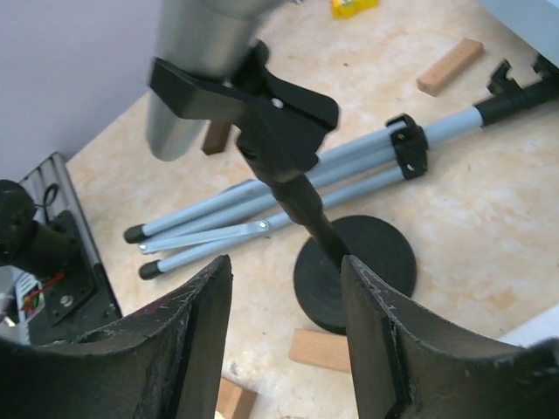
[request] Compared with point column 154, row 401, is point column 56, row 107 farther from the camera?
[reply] yes
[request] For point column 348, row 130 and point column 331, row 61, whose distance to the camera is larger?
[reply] point column 331, row 61
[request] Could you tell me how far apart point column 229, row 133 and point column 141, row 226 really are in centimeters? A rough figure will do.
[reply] approx. 19 cm
